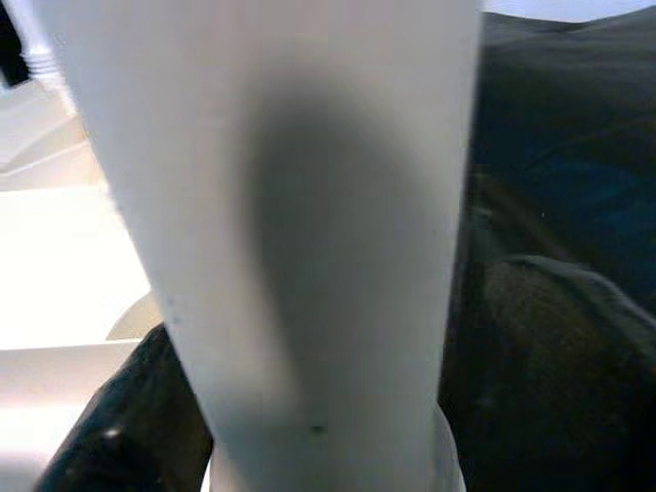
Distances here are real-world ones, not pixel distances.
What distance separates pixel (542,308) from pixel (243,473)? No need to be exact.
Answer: 5 cm.
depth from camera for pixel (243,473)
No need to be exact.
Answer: 7 cm.
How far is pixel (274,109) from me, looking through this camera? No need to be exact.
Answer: 5 cm.
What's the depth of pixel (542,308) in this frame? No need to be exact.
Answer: 7 cm.
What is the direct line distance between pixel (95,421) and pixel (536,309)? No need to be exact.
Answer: 7 cm.
